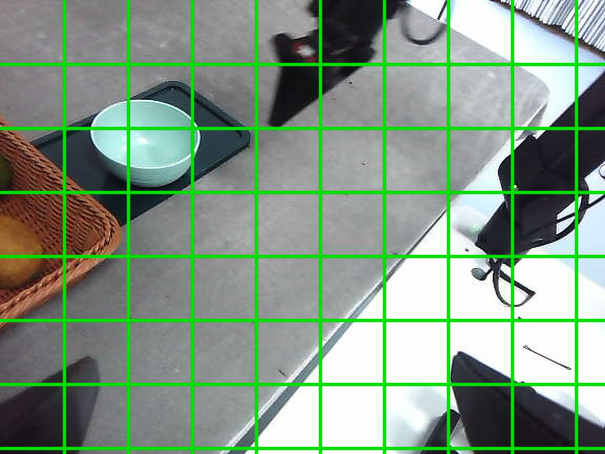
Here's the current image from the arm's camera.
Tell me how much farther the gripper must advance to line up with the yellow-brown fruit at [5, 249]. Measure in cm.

approx. 29.3 centimeters

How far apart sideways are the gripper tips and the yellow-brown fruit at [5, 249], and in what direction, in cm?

left: 24.0 centimeters

